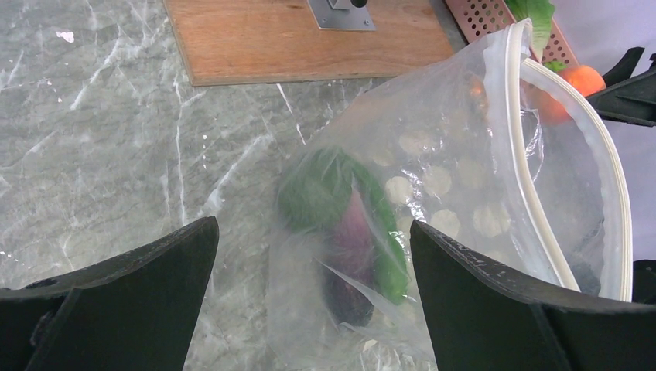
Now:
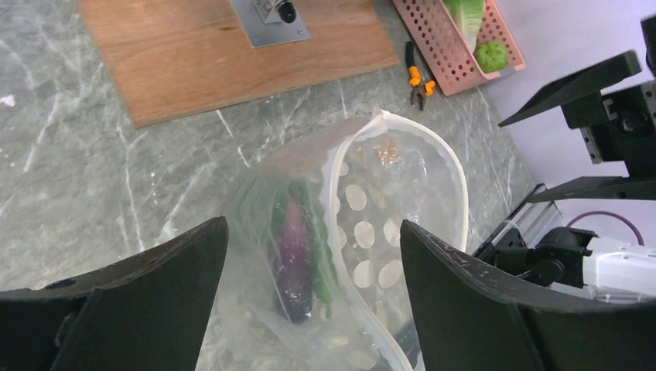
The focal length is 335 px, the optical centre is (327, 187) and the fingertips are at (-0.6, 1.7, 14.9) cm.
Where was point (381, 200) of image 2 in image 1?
[475, 180]
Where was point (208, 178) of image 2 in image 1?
[263, 150]
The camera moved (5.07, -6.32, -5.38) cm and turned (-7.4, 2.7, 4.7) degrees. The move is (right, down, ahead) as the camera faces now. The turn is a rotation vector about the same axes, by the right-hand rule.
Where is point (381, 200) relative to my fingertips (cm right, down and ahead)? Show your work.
Same point in image 1: (475, 180)
Lens distortion: small
Without the rotation = (475, 180) rotated by (7.4, -2.7, -4.7) degrees = (455, 125)
Disparity in y = 125 - 200 = -75 px
Pixels from centre = 125 - 187 = -62 px
Depth = (focal length × move down - pixels from centre × move ahead) / disparity = (335 × (-6.32) - (-62) × (-5.38)) / (-75) = (-2117.2 - 333.56) / (-75) = -2450.76 / (-75) = 32.7 cm
Right of the camera = (x - centre x) × depth / focal length = (381 - 327) × 32.7 / 335 = 5.3 cm
Down from the camera = (y - centre y) × depth / focal length = (200 - 187) × 32.7 / 335 = 1.3 cm
Offset = (right, down, depth) - fingertips = (5.3, 1.3, 32.7) - (-0.6, 1.7, 14.9) = (5.9, -0.4, 17.8) cm
Would closing now pinch that exact spot? no
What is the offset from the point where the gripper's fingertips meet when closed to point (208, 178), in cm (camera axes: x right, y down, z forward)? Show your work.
Same point in image 1: (263, 150)
Lens distortion: small
Without the rotation = (263, 150) rotated by (7.4, -2.7, -4.7) degrees = (240, 111)
Disparity in y = 111 - 178 = -67 px
Pixels from centre = 111 - 187 = -76 px
Depth = (focal length × move down - pixels from centre × move ahead) / disparity = (335 × (-6.32) - (-76) × (-5.38)) / (-67) = (-2117.2 - 408.88) / (-67) = -2526.08 / (-67) = 37.7 cm
Right of the camera = (x - centre x) × depth / focal length = (208 - 327) × 37.7 / 335 = -13.4 cm
Down from the camera = (y - centre y) × depth / focal length = (178 - 187) × 37.7 / 335 = -1.0 cm
Offset = (right, down, depth) - fingertips = (-13.4, -1.0, 37.7) - (-0.6, 1.7, 14.9) = (-12.8, -2.7, 22.8) cm
Would closing now pinch that exact spot? no
